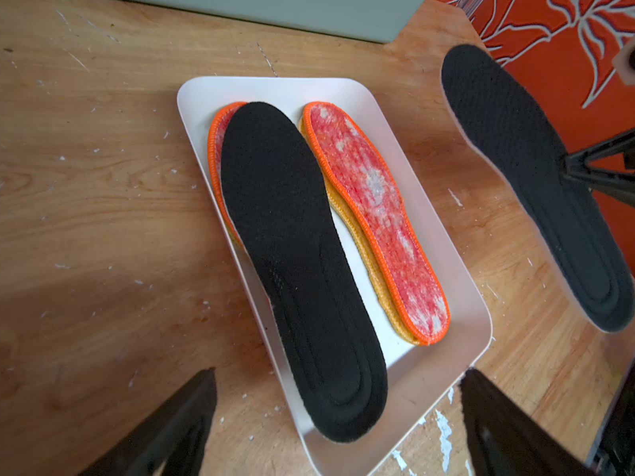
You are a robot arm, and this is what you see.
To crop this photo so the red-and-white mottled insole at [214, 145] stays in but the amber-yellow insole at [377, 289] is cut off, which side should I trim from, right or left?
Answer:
Right
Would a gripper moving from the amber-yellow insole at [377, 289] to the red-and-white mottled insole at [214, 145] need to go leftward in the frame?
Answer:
Yes
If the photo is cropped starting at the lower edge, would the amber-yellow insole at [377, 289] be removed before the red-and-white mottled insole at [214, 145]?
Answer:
Yes
